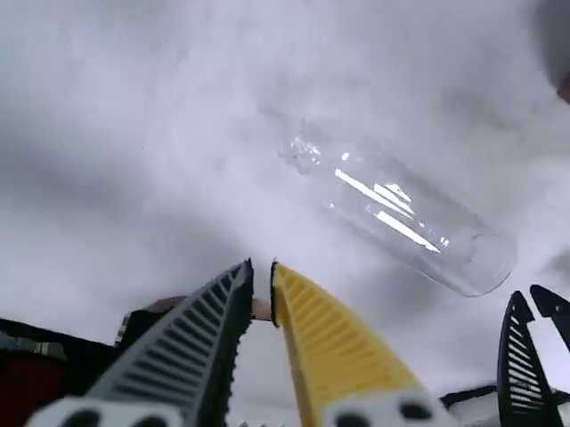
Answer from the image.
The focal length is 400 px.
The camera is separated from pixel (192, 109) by 17.2 cm.
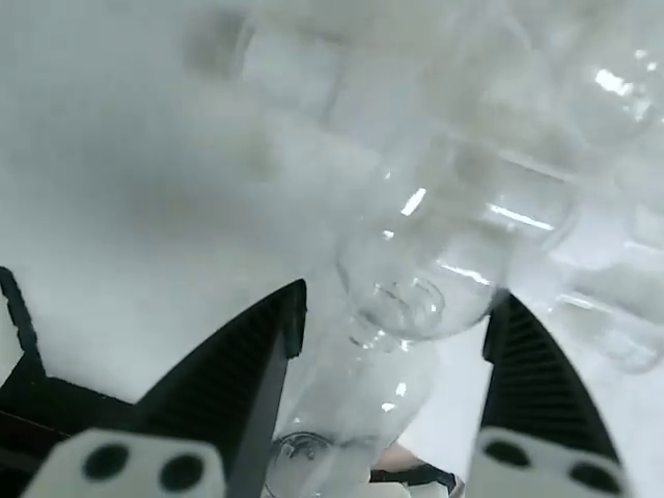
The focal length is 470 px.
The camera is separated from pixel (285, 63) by 12.6 cm.
